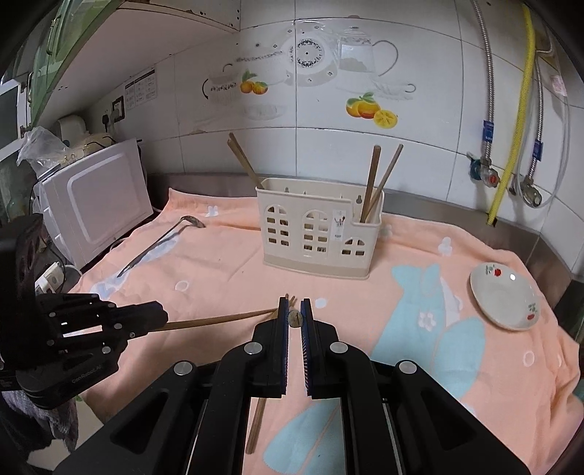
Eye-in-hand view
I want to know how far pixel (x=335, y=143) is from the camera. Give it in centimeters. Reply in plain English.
Relative to the camera, pixel (x=335, y=143) sits at a depth of 40.3 centimeters.
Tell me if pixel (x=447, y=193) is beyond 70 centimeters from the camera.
No.
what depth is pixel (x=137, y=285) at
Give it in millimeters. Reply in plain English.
Along the camera's viewing axis, pixel (x=137, y=285) is 343 millimeters out.
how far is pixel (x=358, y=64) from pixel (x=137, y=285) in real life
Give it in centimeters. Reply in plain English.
The real-world distance between pixel (x=137, y=285) and pixel (x=358, y=64) is approximately 58.1 centimeters.
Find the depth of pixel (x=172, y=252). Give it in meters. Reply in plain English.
From the lens, pixel (x=172, y=252) is about 0.425 meters away.
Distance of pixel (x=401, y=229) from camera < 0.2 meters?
No.
